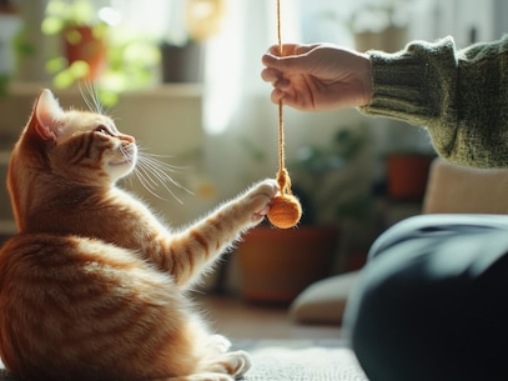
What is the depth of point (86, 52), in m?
3.080
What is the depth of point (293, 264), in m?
2.844
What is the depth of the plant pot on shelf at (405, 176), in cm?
277.1
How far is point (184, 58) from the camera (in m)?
3.131
